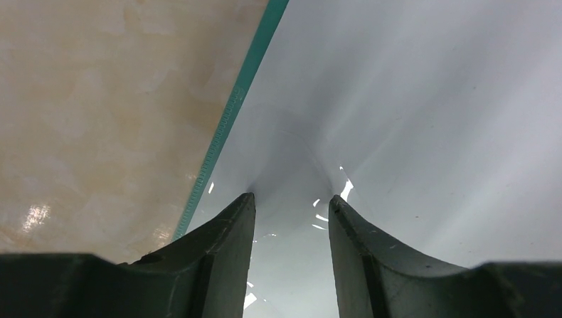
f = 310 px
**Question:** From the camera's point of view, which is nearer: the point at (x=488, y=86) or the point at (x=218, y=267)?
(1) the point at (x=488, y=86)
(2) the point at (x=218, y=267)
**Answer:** (2)

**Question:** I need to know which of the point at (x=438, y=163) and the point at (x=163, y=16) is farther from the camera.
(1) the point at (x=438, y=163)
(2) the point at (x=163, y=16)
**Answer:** (1)

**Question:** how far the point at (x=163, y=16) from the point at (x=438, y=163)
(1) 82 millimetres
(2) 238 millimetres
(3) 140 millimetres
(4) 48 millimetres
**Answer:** (3)

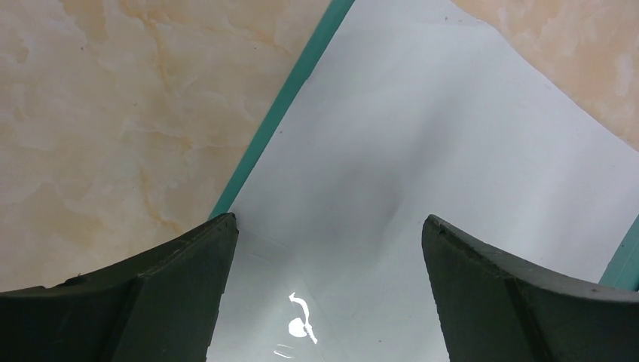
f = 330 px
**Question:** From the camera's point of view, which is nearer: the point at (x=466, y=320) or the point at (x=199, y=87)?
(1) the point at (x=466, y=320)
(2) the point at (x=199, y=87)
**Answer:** (1)

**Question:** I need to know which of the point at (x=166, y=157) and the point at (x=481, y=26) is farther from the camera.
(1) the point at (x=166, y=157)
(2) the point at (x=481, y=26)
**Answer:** (2)

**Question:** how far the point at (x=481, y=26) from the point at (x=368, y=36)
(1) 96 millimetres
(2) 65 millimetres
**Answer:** (2)

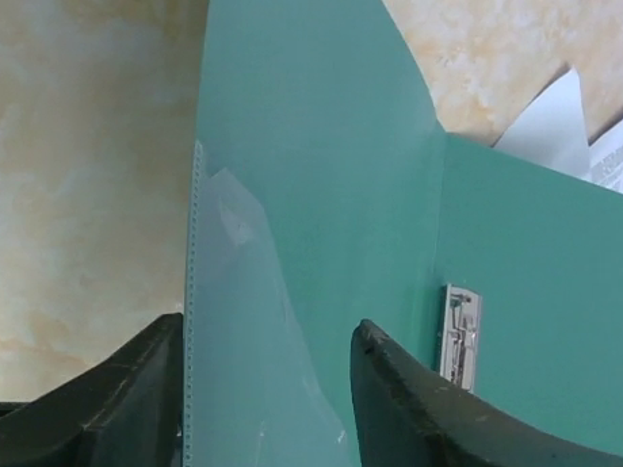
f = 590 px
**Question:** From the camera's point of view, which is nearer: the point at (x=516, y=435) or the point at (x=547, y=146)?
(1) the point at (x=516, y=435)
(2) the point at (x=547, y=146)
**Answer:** (1)

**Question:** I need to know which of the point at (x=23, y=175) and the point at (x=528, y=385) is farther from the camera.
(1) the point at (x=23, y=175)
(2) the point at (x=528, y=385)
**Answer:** (2)

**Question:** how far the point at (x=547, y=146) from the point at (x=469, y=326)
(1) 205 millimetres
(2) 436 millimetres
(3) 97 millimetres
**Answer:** (1)

